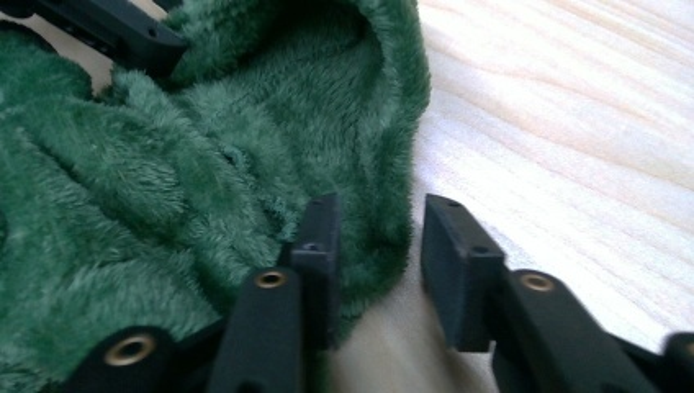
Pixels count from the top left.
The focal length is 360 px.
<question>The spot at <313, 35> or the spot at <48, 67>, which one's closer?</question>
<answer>The spot at <48, 67>.</answer>
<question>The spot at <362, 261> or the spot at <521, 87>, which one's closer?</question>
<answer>The spot at <362, 261>.</answer>
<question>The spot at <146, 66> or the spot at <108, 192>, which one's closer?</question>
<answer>The spot at <108, 192>.</answer>
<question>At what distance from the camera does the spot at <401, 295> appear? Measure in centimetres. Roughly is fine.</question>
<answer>10 centimetres.</answer>
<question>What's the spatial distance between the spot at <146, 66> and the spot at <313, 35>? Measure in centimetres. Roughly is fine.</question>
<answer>6 centimetres.</answer>
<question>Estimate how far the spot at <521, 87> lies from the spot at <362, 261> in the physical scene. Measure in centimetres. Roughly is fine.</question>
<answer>9 centimetres.</answer>
